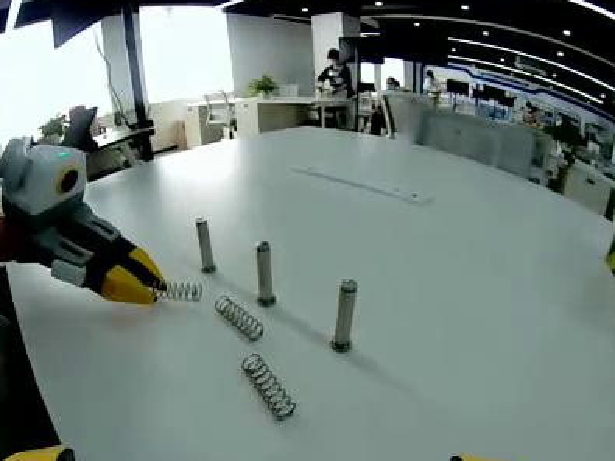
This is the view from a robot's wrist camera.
Q: Looking at this photo, would you say the spot at pixel (318, 235) is nearer to the camera than the spot at pixel (187, 120)? (Y/N)
A: Y.
Q: Looking at this photo, would you say the spot at pixel (3, 109) is nearer to the camera than the spot at pixel (517, 326)? (Y/N)
A: N.
Q: Looking at this photo, would you say the spot at pixel (379, 444) is nearer to the camera than the spot at pixel (224, 28)? (Y/N)
A: Y.
Q: i need the depth for the spot at pixel (72, 430)
Answer in inches.
A: 5.9
Q: Determine the distance from the spot at pixel (72, 430) to the spot at pixel (318, 235). Answer in inches.
A: 13.4
Q: From the spot at pixel (187, 120), how far is the spot at pixel (379, 444) (inches)?
A: 186.2
Q: Distance of the spot at pixel (517, 326) relative to the spot at pixel (3, 109) (inches)?
A: 182.7
